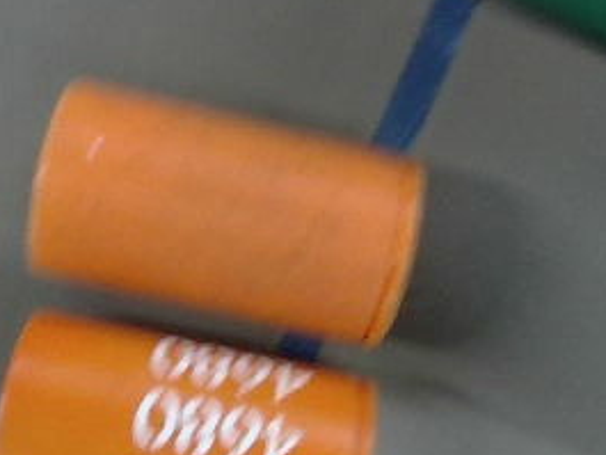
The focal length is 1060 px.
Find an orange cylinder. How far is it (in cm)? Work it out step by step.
Location: (170, 200)
Endpoints: (37, 170), (414, 256)
Span in the image = sqrt((414 - 37)^2 + (256 - 170)^2) = 387 px
Actual span: about 8.2 cm
Distance = focal length * actual span / span in the image = 1060 * 8.2 / 387 = 22.5 cm
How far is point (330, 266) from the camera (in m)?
0.226
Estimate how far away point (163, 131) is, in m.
0.228
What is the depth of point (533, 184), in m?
0.265
